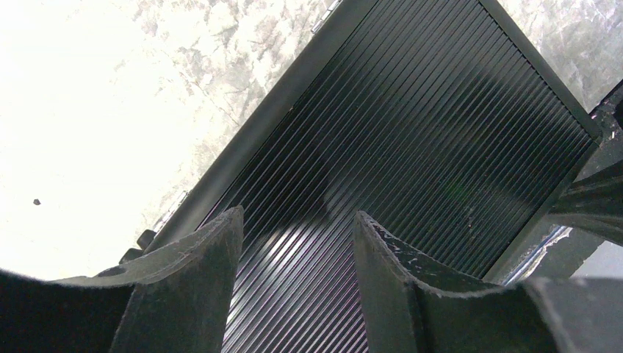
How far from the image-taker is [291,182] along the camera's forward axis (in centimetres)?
18.3

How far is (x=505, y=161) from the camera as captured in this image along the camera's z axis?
21.0cm

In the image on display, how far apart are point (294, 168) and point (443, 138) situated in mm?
96

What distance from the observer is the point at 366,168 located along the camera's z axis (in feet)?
0.627

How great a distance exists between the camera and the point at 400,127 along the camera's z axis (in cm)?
19.1

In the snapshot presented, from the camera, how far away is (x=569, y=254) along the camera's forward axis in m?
0.312

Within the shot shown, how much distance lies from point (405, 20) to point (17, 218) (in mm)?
283

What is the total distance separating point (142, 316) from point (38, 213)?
0.729 feet

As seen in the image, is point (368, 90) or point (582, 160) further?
point (582, 160)

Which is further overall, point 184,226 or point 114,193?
point 114,193

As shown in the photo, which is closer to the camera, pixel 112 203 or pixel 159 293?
pixel 159 293

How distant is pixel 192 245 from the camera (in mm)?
96

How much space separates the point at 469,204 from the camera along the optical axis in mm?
210

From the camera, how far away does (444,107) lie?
0.637 ft

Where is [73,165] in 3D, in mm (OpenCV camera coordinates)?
(-163, -9, 216)

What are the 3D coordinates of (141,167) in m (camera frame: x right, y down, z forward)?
(-0.121, -0.008, 0.226)

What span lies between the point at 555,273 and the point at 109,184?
1.335ft

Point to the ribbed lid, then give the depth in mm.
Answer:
(411, 125), 192 mm
